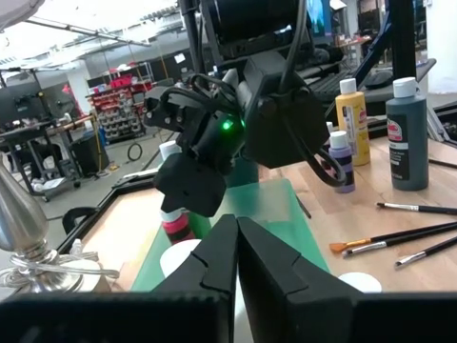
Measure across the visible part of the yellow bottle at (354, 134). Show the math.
Physical size ≈ 15.7 cm
Edge pixels: (347, 79), (358, 165)
Size in the image = sqrt((358 - 347)^2 + (165 - 79)^2) = 87 px
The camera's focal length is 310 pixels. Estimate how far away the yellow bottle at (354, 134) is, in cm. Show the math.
Depth = focal length * physical size / size in the image = 310 * 15.7 / 87 = 55.9 cm
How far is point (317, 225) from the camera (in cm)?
43.2
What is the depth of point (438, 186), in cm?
44.6
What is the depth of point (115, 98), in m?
4.465
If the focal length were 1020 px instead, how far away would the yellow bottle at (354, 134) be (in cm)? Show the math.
Depth = focal length * physical size / size in the image = 1020 * 15.7 / 87 = 184.1 cm
